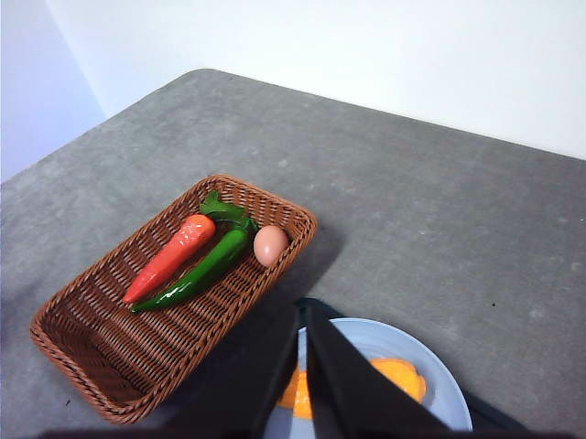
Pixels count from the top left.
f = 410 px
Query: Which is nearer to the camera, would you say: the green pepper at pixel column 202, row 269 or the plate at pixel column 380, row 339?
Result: The plate is closer.
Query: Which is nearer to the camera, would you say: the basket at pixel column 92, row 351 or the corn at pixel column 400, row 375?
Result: The corn is closer.
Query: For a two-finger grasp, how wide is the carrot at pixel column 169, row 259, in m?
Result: Looks like 0.031 m.
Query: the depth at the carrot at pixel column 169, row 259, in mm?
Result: 501 mm.
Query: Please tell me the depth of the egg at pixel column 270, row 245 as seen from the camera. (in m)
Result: The camera is 0.482 m from the egg at pixel column 270, row 245.
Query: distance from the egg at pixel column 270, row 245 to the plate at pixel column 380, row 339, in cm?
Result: Roughly 16.1 cm.
